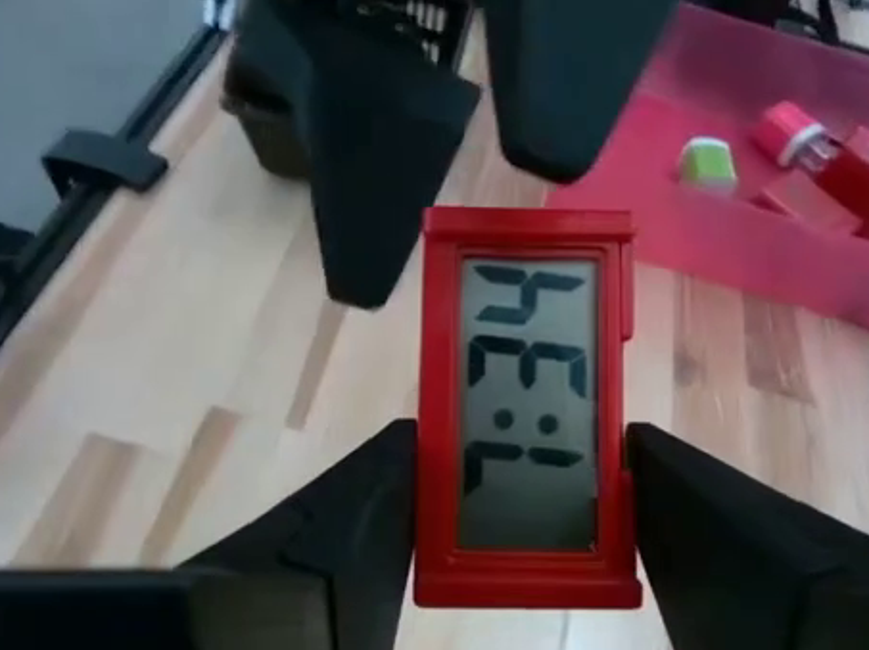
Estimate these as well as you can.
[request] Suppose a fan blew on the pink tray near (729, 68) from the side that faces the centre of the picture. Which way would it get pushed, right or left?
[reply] right
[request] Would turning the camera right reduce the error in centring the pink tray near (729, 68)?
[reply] yes
